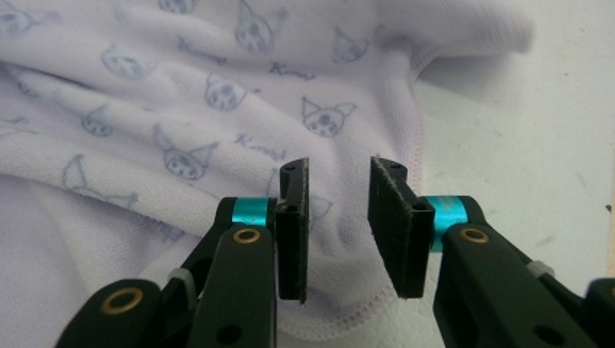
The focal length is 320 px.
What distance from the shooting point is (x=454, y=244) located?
0.068m

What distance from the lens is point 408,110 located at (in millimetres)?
153

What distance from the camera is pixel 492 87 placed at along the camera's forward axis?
176mm

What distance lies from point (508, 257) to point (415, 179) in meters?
0.070

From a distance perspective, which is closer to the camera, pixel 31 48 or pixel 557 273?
pixel 557 273

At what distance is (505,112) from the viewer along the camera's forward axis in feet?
0.544

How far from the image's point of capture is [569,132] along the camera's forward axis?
0.524ft

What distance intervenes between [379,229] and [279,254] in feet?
0.102

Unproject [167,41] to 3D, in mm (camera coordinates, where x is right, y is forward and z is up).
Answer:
(-75, 169, 71)

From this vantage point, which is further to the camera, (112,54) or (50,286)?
(112,54)

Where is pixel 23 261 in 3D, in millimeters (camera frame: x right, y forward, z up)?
(-88, 98, -28)

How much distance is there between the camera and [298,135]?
0.141 metres

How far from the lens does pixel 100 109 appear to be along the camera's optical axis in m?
0.147

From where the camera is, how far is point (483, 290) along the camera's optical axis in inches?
2.18

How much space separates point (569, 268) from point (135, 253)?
0.160 meters

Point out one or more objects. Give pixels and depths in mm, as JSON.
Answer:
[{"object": "stitched hem", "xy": [348, 319], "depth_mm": 110}]

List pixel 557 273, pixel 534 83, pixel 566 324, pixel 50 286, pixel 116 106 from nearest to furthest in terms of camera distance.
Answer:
pixel 566 324 → pixel 50 286 → pixel 557 273 → pixel 116 106 → pixel 534 83

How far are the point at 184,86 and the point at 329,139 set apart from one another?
0.081m
